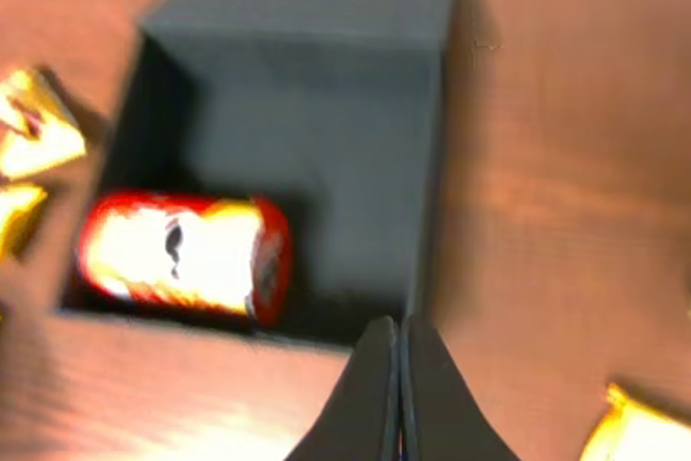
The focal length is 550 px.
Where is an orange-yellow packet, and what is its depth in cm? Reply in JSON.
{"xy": [43, 142], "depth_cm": 38.7}
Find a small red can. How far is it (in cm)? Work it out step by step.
Pixel: (189, 252)
Opposite edges: (83, 229), (289, 266)
Size in the image = √((289 - 83)² + (266 - 229)²) = 209 px
Physical size ≈ 12.1 cm
Distance = focal length · physical size / size in the image = 550 · 12.1 / 209 = 31.8 cm
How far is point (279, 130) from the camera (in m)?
0.404
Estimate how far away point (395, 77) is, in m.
0.368
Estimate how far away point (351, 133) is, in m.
0.397
